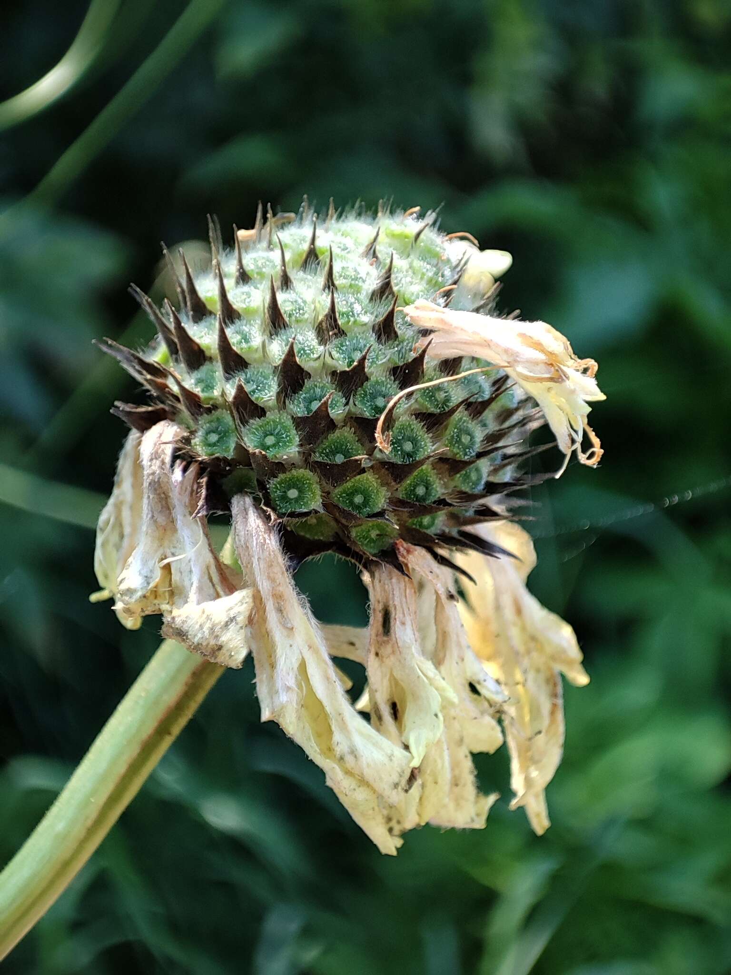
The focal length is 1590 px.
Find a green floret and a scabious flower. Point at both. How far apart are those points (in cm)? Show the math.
Green floret: pixel (316, 398), depth ≈ 10.8 cm
Scabious flower: pixel (368, 482), depth ≈ 10.8 cm
Gap in the image plane ≈ 0.7 cm
Depth gap = 10.8 − 10.8 = 0.0 cm
Straight-line distance = √(gap in the image plane² + depth gap²) = √(0.7² + 0.0²) = 0.7 cm
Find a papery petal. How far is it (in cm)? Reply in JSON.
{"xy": [313, 684], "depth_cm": 10.8}
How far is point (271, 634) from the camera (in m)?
0.108
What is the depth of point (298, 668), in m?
0.108
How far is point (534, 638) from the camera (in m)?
0.130
